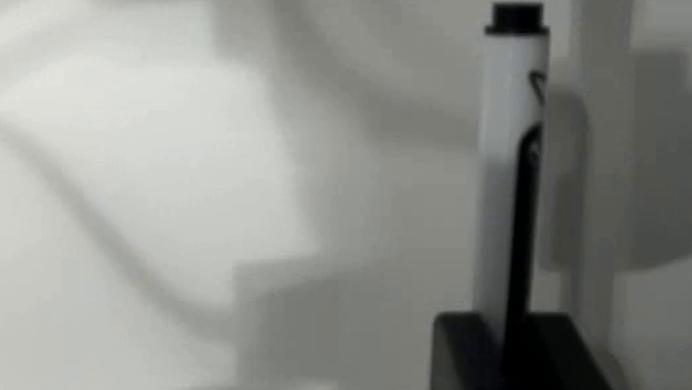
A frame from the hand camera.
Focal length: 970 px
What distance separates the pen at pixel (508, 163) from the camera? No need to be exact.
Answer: 6 in
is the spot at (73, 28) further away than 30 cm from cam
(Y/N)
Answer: N
